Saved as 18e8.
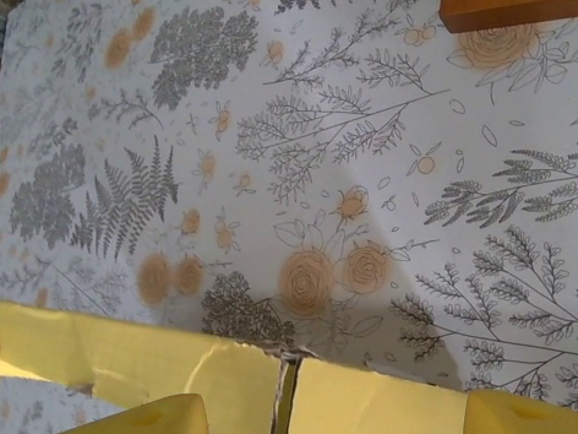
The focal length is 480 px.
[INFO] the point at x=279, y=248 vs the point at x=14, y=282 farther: the point at x=14, y=282
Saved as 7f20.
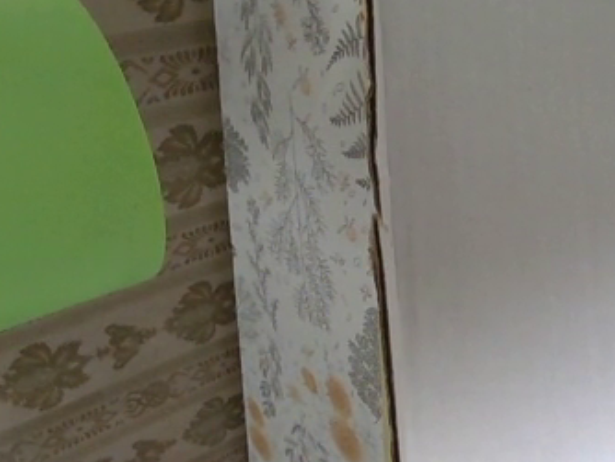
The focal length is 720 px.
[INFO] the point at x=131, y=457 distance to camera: 0.667 m
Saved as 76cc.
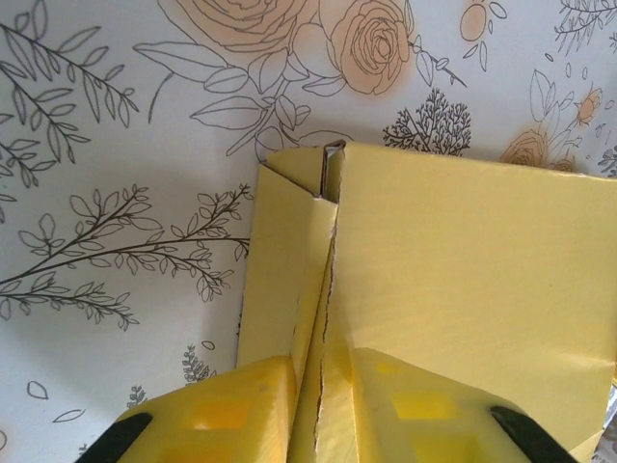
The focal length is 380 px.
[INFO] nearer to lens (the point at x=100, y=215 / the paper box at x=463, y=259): the point at x=100, y=215
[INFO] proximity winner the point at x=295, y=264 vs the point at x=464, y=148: the point at x=295, y=264
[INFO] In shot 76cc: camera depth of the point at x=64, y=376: 0.094 m
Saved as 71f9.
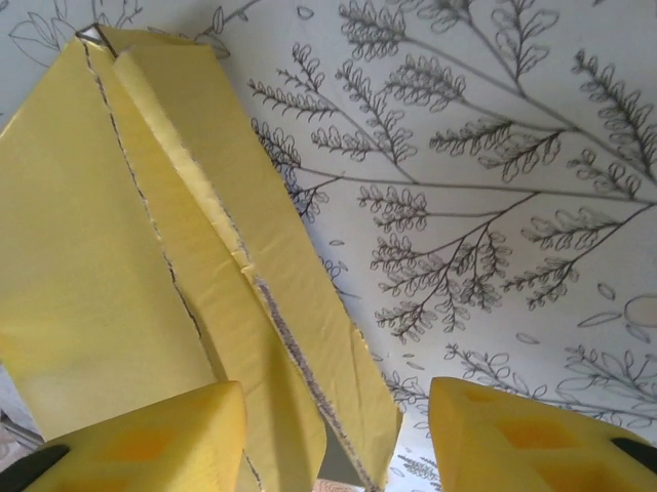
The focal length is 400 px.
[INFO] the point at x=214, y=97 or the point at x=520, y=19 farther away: the point at x=214, y=97
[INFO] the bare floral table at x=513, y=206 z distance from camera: 0.091 m
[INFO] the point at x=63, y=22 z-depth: 0.126 m
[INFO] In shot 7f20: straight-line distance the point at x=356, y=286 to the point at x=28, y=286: 0.296 m
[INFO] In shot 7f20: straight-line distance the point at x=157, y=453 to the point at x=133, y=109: 0.574 m
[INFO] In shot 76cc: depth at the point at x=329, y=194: 0.081 m
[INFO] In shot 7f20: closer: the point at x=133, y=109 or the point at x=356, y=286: the point at x=133, y=109
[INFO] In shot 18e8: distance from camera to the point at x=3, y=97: 0.644 m
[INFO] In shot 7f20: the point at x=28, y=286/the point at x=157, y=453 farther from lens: the point at x=157, y=453
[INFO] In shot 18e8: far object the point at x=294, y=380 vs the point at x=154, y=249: the point at x=154, y=249
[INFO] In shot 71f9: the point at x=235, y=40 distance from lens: 0.102 m
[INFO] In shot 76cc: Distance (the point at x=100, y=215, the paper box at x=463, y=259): 0.095 m
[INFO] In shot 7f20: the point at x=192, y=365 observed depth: 0.657 m
